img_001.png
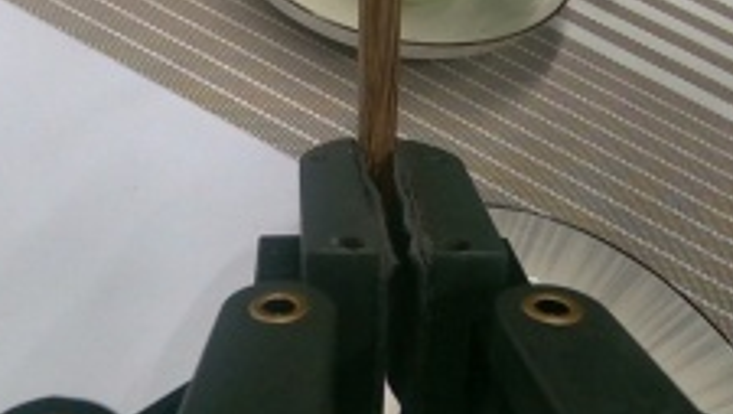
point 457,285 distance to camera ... 8.3cm.
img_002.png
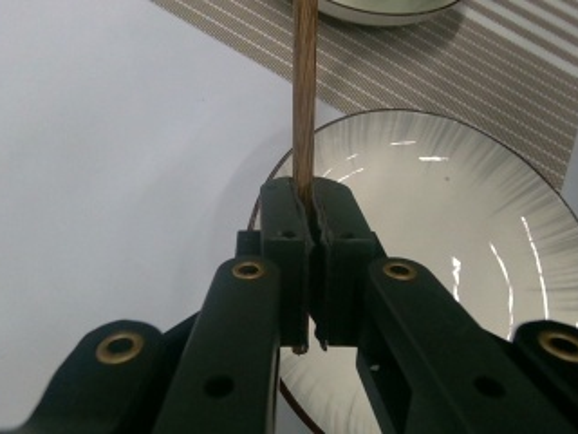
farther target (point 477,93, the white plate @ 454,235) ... Point 477,93.
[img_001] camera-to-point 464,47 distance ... 30.0cm.
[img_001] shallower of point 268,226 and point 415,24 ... Point 268,226.
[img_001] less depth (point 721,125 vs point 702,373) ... Point 702,373.
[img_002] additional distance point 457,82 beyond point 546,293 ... 7.8cm.
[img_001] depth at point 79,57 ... 28.7cm.
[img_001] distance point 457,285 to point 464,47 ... 23.2cm.
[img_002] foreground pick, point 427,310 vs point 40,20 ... Point 427,310.
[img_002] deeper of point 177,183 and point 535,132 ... Point 535,132.
